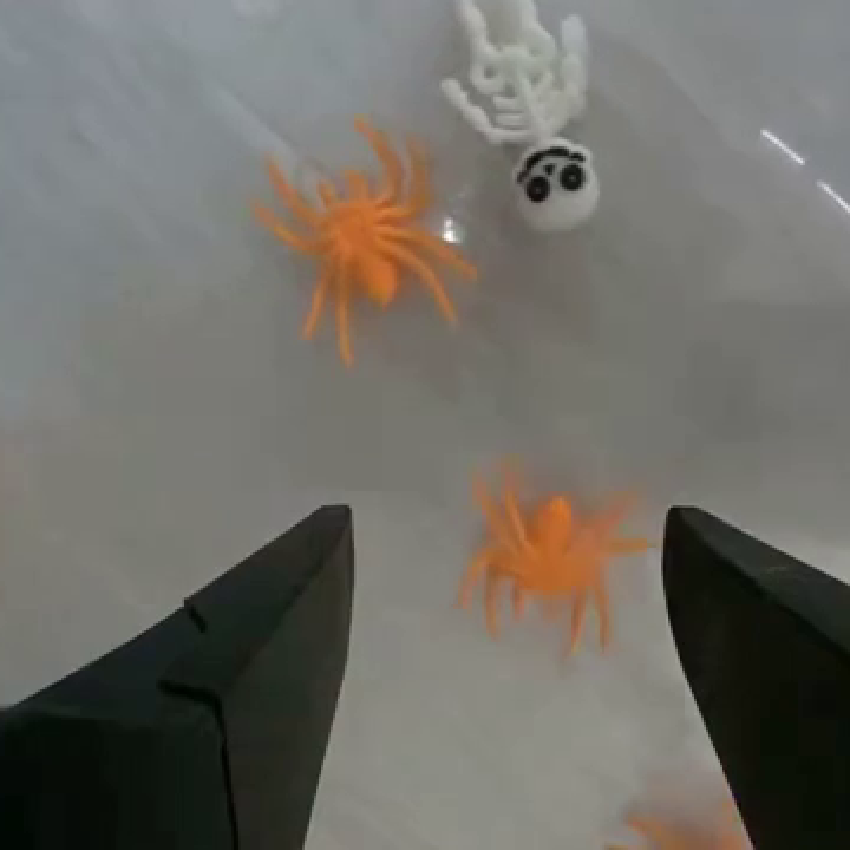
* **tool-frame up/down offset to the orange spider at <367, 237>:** 0.041 m up.
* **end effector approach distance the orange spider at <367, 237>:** 0.019 m.
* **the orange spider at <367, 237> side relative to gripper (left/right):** Left.
